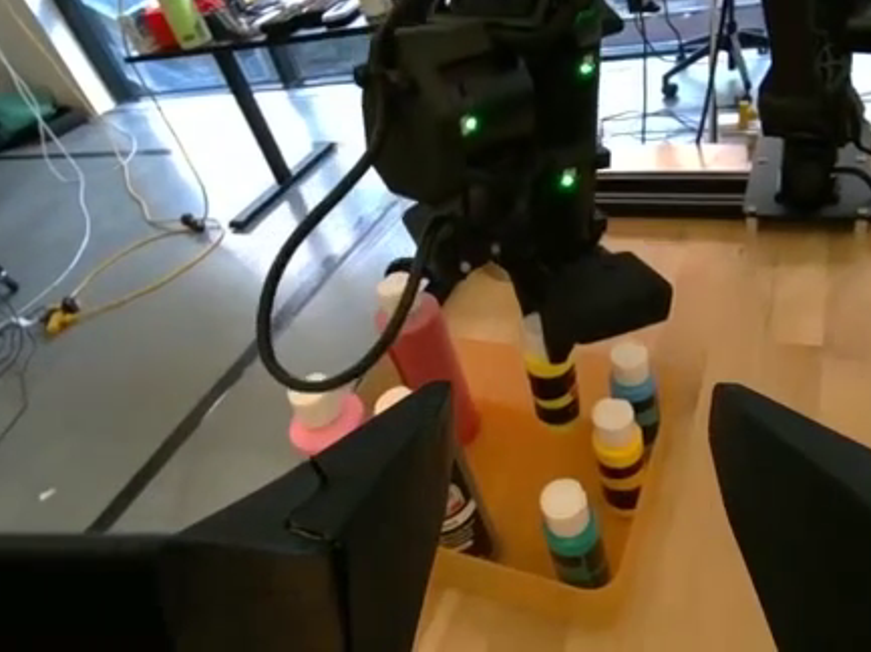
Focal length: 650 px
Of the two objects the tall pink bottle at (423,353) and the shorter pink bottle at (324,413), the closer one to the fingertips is the shorter pink bottle.
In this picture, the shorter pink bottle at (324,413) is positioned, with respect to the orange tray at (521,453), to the left.
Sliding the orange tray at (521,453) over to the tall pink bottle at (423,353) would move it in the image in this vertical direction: up.
